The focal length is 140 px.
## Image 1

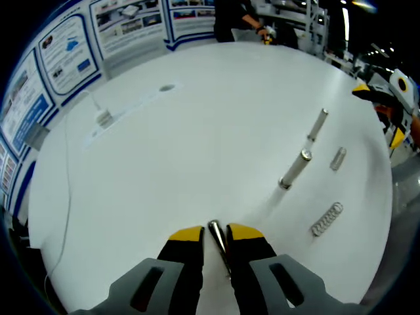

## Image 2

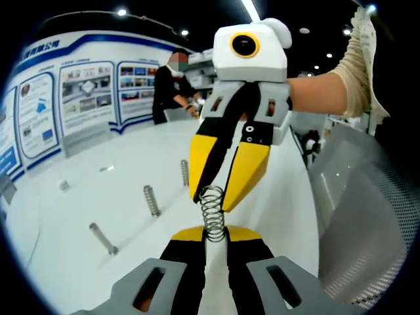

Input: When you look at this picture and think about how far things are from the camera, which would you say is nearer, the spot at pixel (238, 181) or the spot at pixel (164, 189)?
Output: the spot at pixel (238, 181)
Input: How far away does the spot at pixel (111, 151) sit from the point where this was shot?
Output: 567 millimeters
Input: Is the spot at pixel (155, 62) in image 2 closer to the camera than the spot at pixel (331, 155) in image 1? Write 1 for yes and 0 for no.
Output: 0
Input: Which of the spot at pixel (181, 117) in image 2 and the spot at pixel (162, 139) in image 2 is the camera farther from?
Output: the spot at pixel (181, 117) in image 2
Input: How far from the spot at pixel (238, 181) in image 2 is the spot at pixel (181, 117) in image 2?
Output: 1601 millimeters
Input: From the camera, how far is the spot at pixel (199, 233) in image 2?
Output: 92 millimeters
